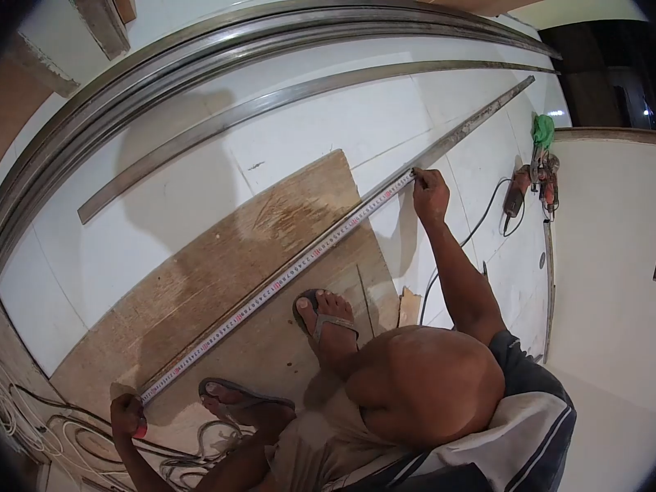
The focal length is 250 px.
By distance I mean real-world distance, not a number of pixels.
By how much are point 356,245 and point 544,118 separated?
1.197 metres

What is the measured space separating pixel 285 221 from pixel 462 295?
35.6 centimetres

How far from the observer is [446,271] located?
0.446 metres

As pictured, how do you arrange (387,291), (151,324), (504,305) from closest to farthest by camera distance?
(151,324), (387,291), (504,305)

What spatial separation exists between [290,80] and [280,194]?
9.87 inches

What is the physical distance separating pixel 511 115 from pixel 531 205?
0.421 m

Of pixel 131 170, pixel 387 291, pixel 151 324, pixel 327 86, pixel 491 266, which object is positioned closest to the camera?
pixel 131 170

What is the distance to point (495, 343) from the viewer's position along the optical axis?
0.245 m

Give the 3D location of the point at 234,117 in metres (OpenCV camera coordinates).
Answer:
(-0.181, -0.245, 0.415)

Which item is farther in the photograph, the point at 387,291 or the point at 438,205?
the point at 387,291

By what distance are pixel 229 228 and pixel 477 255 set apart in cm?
74.8

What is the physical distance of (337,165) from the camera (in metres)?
0.499

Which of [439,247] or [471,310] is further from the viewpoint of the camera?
[439,247]

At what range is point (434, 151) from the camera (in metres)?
0.591

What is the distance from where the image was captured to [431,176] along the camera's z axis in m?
0.503

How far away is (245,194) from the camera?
0.455 metres

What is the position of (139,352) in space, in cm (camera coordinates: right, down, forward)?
(-40.6, 22.5, 39.2)

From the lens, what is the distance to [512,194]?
0.756 meters

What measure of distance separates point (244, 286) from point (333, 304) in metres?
0.184

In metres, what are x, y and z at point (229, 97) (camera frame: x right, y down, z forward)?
(-0.197, -0.292, 0.406)

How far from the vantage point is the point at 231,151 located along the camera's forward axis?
1.400ft

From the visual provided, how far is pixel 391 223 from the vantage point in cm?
57.8

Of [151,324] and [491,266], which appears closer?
[151,324]
